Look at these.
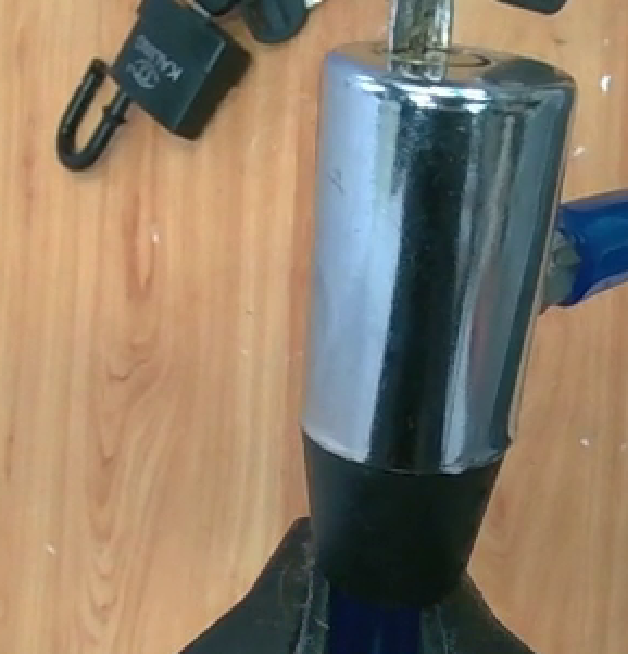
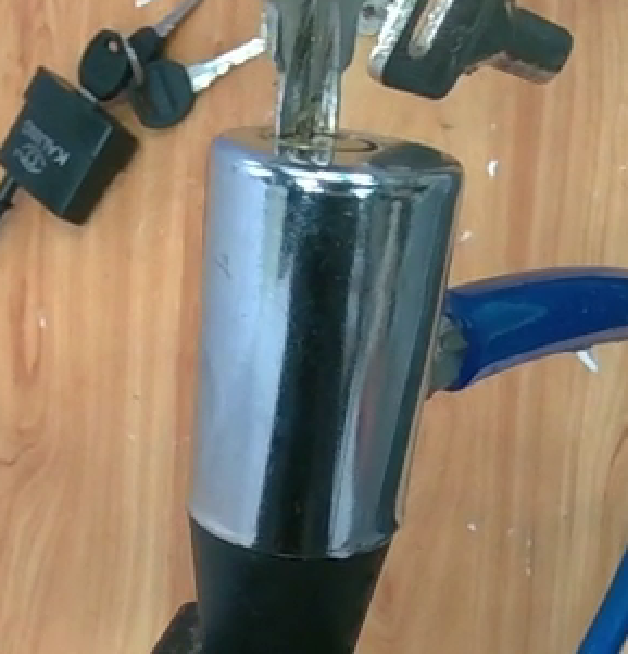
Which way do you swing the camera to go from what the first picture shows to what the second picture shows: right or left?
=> Right.
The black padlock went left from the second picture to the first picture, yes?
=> No.
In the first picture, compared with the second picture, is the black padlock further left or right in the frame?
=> Right.
